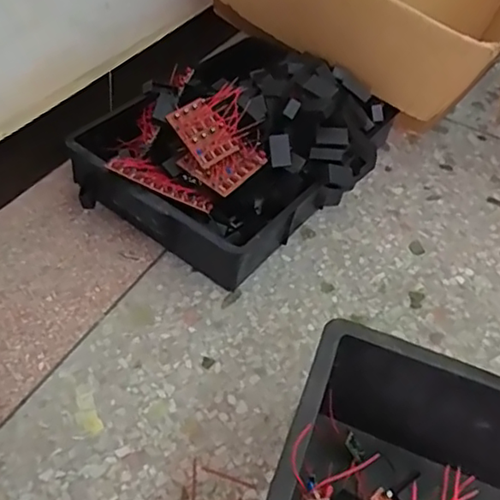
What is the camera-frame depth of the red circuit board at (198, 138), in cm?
83.2
